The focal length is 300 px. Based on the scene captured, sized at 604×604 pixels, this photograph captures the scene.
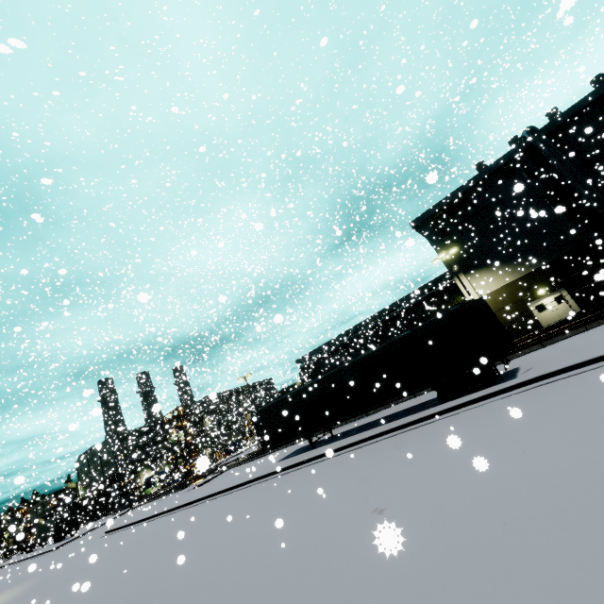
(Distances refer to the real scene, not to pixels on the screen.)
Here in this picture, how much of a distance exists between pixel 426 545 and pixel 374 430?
10957 millimetres

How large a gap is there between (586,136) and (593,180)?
3983 millimetres

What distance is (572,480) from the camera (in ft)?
15.5

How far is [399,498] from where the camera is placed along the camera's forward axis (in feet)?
22.6

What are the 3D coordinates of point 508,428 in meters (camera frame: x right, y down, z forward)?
(5.52, 3.40, 8.08)

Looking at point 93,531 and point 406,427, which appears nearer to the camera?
point 406,427

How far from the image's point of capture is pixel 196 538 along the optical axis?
1169 cm

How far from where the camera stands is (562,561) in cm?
340

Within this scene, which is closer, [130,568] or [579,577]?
[579,577]

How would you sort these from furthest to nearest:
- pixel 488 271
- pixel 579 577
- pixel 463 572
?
pixel 488 271, pixel 463 572, pixel 579 577

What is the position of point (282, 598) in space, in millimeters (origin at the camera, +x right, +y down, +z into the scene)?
(-330, 5068, 5156)

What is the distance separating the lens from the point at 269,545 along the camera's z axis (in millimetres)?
7688

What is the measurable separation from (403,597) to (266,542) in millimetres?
5310

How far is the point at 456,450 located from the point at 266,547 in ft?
18.4

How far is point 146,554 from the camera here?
12.8m

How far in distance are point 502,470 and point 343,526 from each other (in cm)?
363

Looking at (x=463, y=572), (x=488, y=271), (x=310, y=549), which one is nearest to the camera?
(x=463, y=572)

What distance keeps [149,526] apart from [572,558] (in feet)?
81.7

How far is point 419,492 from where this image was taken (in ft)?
22.3

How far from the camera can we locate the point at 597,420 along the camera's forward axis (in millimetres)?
6266

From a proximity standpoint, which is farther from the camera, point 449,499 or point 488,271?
point 488,271

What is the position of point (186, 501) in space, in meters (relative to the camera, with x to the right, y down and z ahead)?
(-8.40, 14.50, 21.94)

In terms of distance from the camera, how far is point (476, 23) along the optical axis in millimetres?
7160
